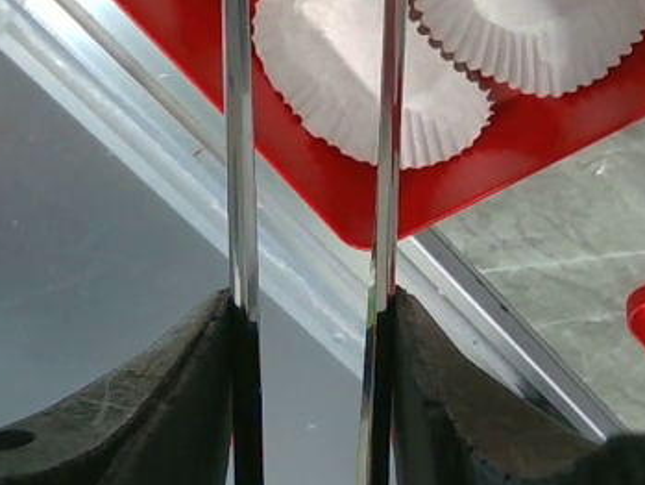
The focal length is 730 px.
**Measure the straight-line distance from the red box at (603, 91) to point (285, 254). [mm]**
178 millimetres.

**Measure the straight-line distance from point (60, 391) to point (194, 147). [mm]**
245 millimetres.

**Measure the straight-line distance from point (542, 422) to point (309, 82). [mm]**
213 millimetres.

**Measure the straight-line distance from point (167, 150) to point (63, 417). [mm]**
264 millimetres.

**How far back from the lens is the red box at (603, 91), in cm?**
22.7 centimetres.

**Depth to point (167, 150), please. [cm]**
33.7 centimetres.

